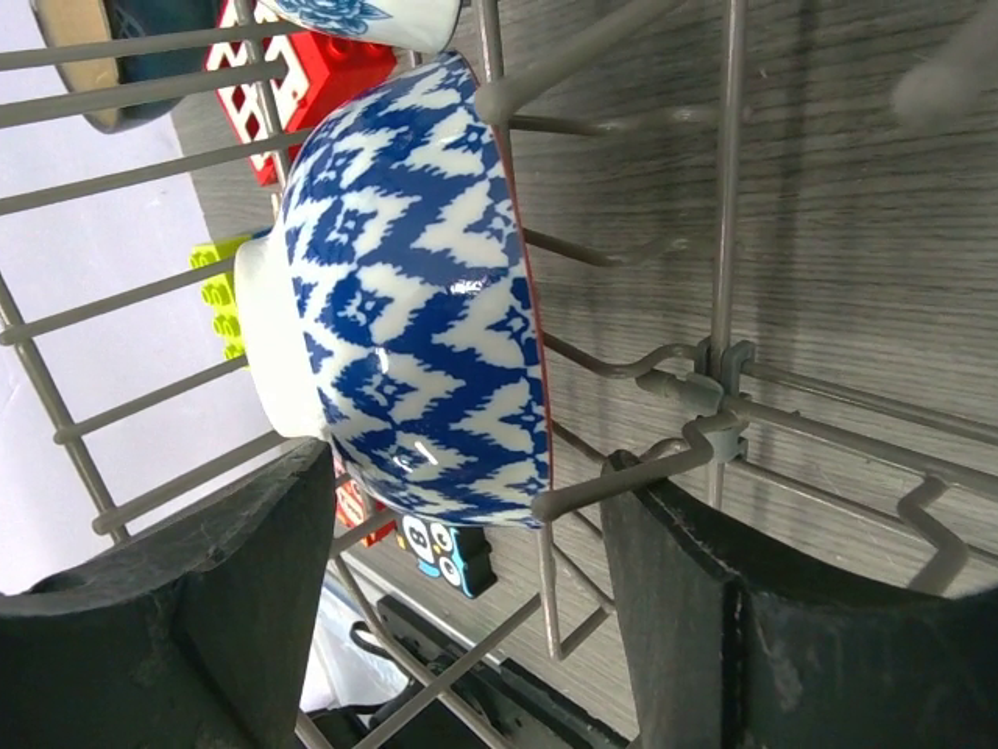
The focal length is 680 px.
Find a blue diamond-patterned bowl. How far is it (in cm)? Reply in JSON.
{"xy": [407, 261], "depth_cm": 11.6}
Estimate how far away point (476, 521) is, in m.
0.149
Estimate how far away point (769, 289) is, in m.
0.184
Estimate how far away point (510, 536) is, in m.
0.337
